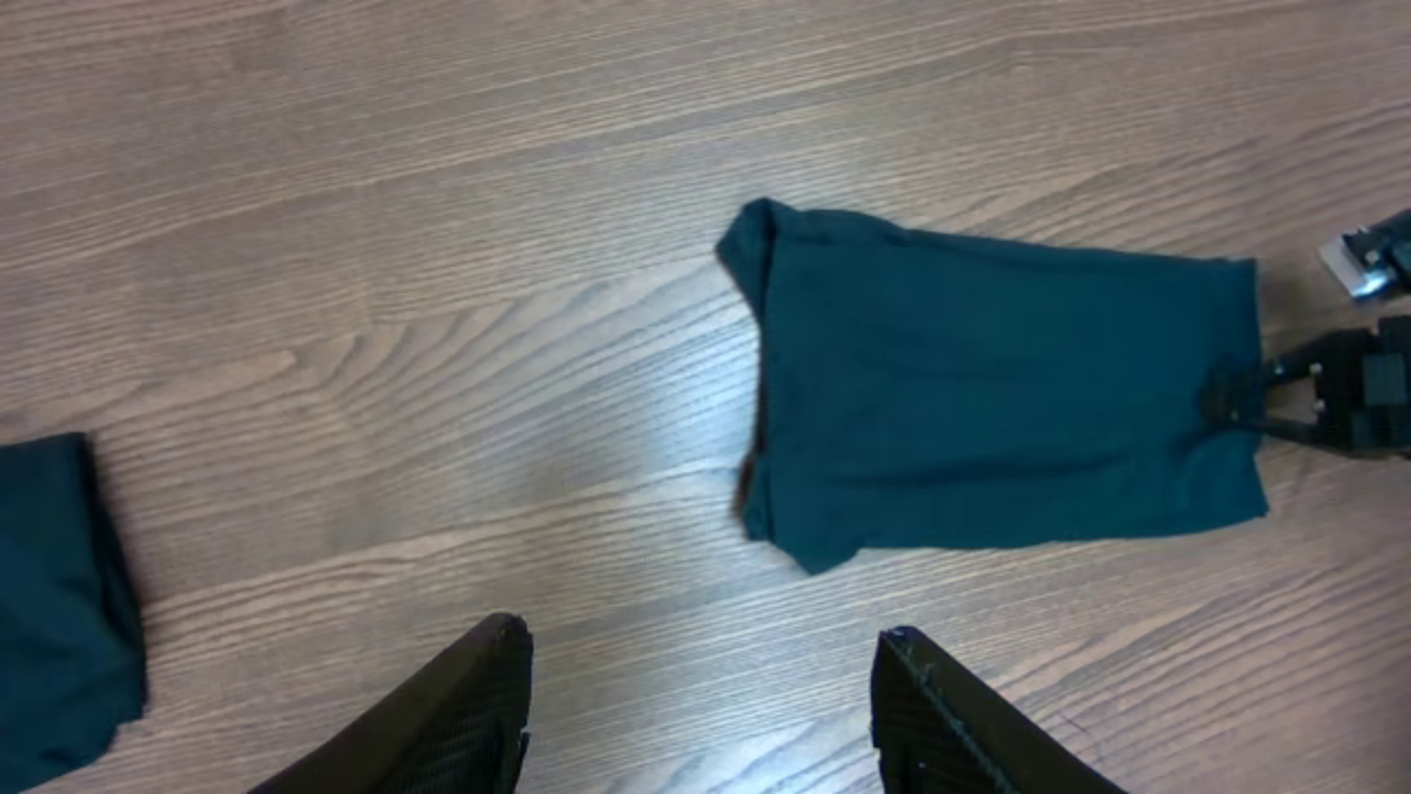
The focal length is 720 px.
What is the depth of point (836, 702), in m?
0.421
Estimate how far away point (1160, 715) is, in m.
0.438
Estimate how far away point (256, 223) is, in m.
0.420
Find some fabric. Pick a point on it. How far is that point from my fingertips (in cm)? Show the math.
Where the fingertips would meet: pixel (700, 652), depth ≈ 9.5 cm
Fabric: pixel (986, 365), depth ≈ 44.9 cm
Ahead = object depth - fingertip depth = 44.9 - 9.5 = 35.4 cm
Right of the fingertips ≈ 17.6 cm
Down from the fingertips ≈ -5.5 cm
Total distance = sqrt(ahead^2 + right^2 + down^2) = sqrt(35.4^2 + 17.6^2 + (-5.5)^2) = 39.9 cm
